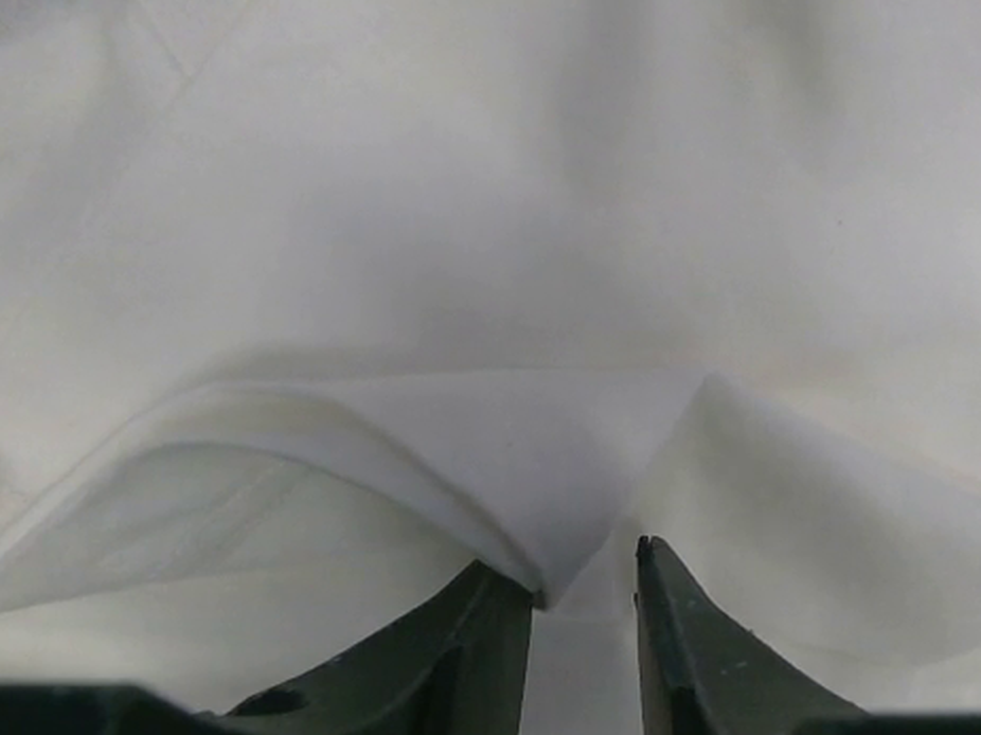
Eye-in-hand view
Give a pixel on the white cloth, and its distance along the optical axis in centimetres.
683,219, 14.9 cm
